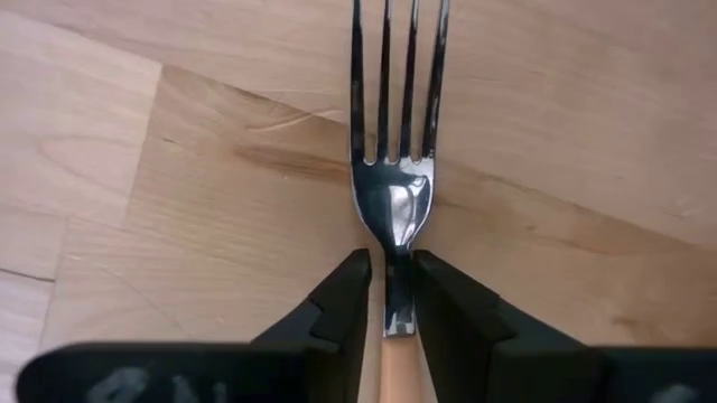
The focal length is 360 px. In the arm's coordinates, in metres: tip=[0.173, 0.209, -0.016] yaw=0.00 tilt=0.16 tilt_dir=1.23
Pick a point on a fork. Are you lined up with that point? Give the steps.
Fork: pixel (394, 168)
Spot straight below the gripper: (393, 264)
Offset right in the picture ≈ -0.001 m
Offset up in the picture ≈ 0.029 m
Picture right, in the arm's axes = (cos(yaw), sin(yaw)) = (cos(0.00), sin(0.00)) = (1.000, 0.000)
Picture up, in the arm's axes = (-sin(yaw), cos(yaw)) = (0.000, 1.000)
Move = offset right · picture right + offset up · picture up = -0.001 · (1.000, 0.000) + 0.029 · (0.000, 1.000) = (-0.001, 0.029) m
Goal = tip + move = (0.173, 0.209) + (-0.001, 0.029) = (0.172, 0.238) m
Length of the move = √((-0.001)² + 0.029²) = 0.029 m
Lined up (within 0.02 m)? 0.029 ≥ 0.02, so no
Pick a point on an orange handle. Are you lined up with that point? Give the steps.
Orange handle: pixel (399, 375)
Spot straight below the gripper: (393, 264)
Offset right in the picture ≈ 0.002 m
Offset up in the picture ≈ -0.036 m
Picture right, in the arm's axes = (cos(yaw), sin(yaw)) = (cos(0.00), sin(0.00)) = (1.000, 0.000)
Picture up, in the arm's axes = (-sin(yaw), cos(yaw)) = (0.000, 1.000)
Move = offset right · picture right + offset up · picture up = 0.002 · (1.000, 0.000) + (-0.036) · (0.000, 1.000) = (0.002, -0.036) m
Goal = tip + move = (0.173, 0.209) + (0.002, -0.036) = (0.175, 0.173) m
Length of the move = √(0.002² + (-0.036)²) = 0.036 m
Lined up (within 0.02 m)? 0.036 ≥ 0.02, so no
